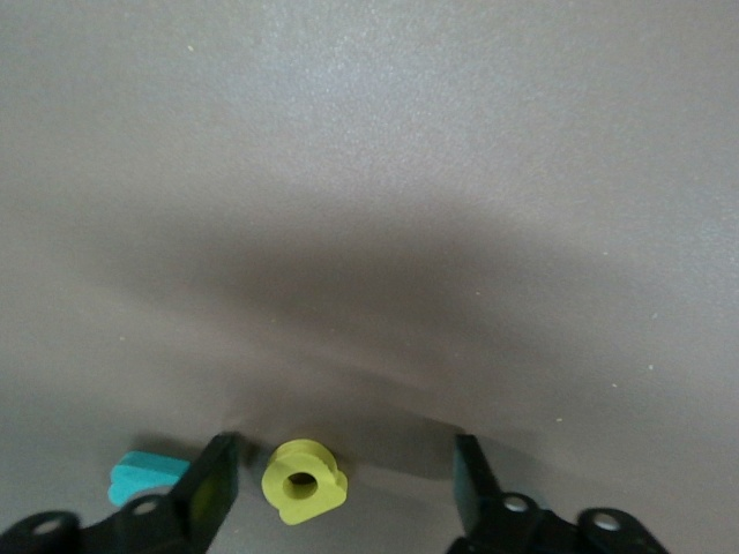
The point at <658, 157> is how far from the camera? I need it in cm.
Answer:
The depth of the point at <658, 157> is 12.8 cm.
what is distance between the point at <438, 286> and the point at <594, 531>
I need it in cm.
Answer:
The actual distance between the point at <438, 286> and the point at <594, 531> is close to 7.3 cm.
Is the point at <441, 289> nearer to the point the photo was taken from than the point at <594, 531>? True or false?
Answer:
False.
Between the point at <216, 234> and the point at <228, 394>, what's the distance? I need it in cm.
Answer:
A string stretched from the point at <216, 234> to the point at <228, 394> would measure 5.3 cm.
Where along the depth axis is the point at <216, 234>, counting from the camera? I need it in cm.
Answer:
The camera is separated from the point at <216, 234> by 13.4 cm.
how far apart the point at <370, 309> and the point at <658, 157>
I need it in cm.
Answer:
The segment joining the point at <370, 309> and the point at <658, 157> has a length of 9.6 cm.
